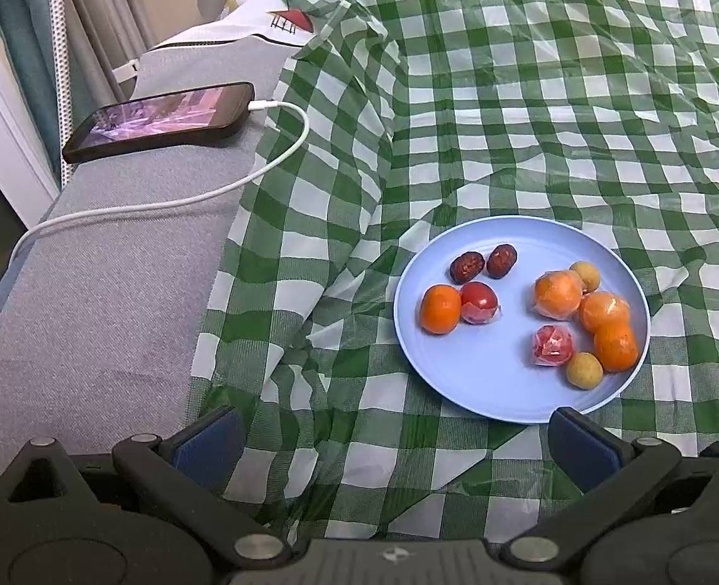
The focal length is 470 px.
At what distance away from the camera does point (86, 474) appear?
0.265 feet

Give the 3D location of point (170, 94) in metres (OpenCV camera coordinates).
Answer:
(-0.166, -0.170, 0.356)

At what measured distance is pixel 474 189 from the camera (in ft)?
1.50

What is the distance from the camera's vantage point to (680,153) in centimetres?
45.1

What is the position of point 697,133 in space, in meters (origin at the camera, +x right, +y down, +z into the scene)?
(0.428, -0.208, 0.460)

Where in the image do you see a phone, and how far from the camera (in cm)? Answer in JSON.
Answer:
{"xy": [159, 123], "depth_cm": 32.4}

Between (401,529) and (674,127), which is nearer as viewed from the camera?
(401,529)

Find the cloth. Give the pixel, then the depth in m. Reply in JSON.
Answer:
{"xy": [665, 97], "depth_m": 0.488}

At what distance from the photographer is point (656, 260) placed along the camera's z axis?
36.4cm

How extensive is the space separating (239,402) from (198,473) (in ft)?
0.37

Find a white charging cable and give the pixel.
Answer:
(173, 204)

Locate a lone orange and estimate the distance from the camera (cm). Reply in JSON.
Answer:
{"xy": [440, 308], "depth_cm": 33.8}

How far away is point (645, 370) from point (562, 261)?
11.9 cm

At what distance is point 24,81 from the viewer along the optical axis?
646 mm

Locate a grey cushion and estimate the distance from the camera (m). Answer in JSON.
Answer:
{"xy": [98, 305], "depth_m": 0.229}

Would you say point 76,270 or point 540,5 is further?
point 540,5

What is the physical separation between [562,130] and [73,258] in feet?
1.74

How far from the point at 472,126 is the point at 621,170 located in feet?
0.62

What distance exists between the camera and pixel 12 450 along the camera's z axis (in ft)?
0.55

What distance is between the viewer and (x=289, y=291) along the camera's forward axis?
28.3cm

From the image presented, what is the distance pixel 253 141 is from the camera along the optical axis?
0.35 metres

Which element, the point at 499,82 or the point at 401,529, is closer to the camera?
the point at 401,529

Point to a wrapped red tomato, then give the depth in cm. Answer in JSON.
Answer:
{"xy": [479, 301], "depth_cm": 34.2}
